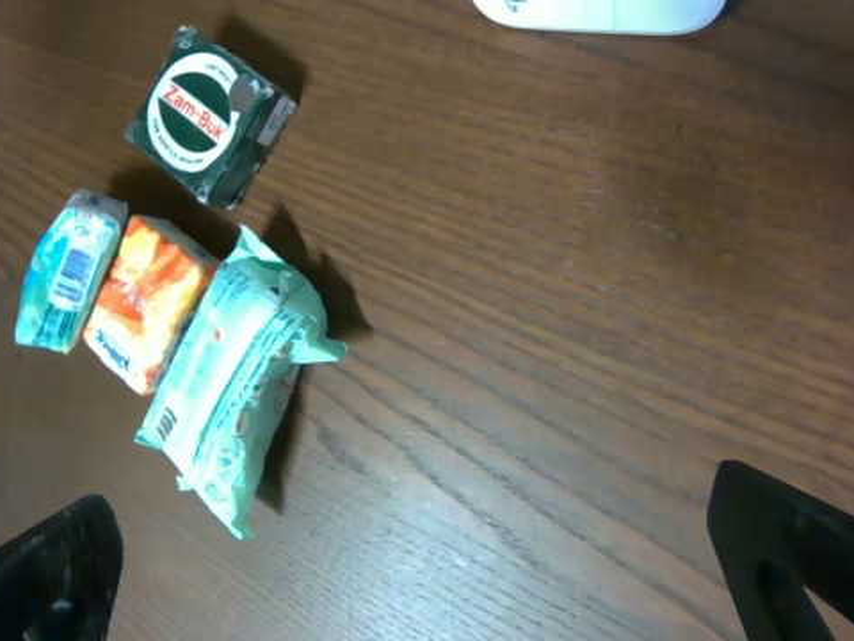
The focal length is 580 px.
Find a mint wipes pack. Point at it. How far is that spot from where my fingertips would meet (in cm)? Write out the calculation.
Where the fingertips would meet: pixel (395, 529), depth ≈ 9.5 cm
Mint wipes pack: pixel (257, 330), depth ≈ 24.3 cm
Forward = object depth - fingertip depth = 24.3 - 9.5 = 14.8 cm
Right of the fingertips ≈ -5.8 cm
Down from the fingertips ≈ -2.9 cm
Distance = √(forward² + right² + down²) = √(14.8² + (-5.8)² + (-2.9)²) = 16.2 cm
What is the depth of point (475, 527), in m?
0.239
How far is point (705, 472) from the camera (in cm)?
20.5
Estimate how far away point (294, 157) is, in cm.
27.5
